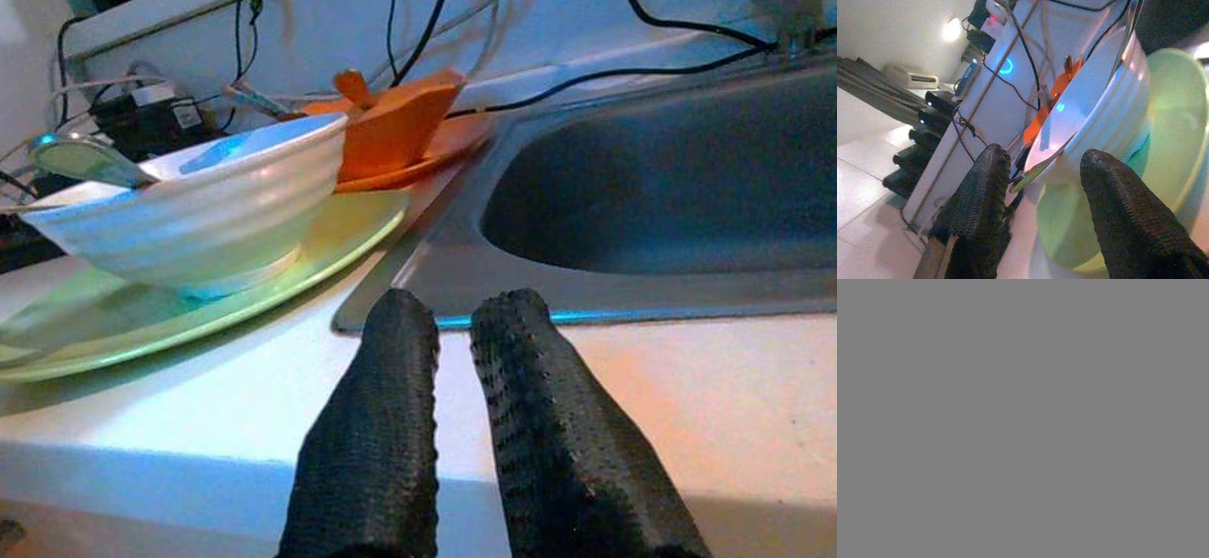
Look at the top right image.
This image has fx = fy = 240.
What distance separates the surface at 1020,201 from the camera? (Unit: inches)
19.5
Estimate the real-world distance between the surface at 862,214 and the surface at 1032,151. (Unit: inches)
25.9
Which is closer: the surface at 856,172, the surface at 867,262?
surface at 867,262
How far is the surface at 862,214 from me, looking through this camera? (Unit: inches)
26.7
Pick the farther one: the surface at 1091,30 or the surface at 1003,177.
surface at 1091,30
